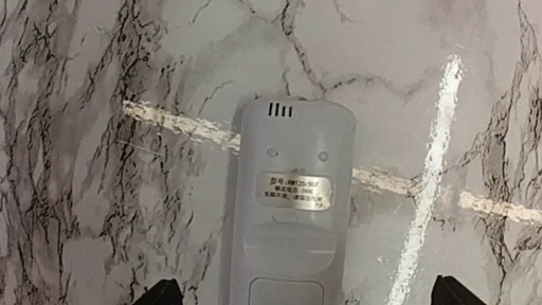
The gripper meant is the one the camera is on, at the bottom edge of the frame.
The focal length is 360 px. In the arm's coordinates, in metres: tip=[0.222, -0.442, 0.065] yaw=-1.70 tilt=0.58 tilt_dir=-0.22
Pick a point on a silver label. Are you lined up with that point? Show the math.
Silver label: pixel (278, 190)
Spot straight below the gripper: (302, 274)
Offset right in the picture: about -0.008 m
Offset up in the picture: about 0.031 m
Picture right, in the arm's axes = (cos(yaw), sin(yaw)) = (cos(-1.70), sin(-1.70)) = (-0.129, -0.992)
Picture up, in the arm's axes = (-sin(yaw), cos(yaw)) = (0.992, -0.129)
Move = offset right * picture right + offset up * picture up = -0.008 * (-0.129, -0.992) + 0.031 * (0.992, -0.129) = (0.032, 0.004) m
Goal = tip + move = (0.222, -0.442) + (0.032, 0.004) = (0.254, -0.438) m
Length of the move = sqrt(0.032^2 + 0.004^2) = 0.032 m
Lined up (within 0.02 m)? 0.032 >= 0.02, so no
